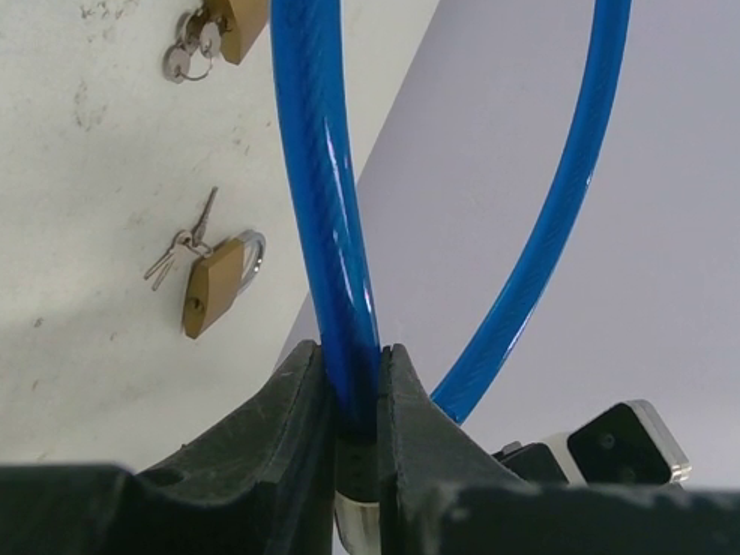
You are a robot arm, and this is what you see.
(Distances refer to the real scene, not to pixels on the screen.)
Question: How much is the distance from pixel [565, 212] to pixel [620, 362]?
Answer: 0.670 m

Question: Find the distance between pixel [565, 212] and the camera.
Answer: 0.184 m

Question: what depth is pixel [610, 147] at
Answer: 0.784 m

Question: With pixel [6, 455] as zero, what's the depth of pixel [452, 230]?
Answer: 0.467 m

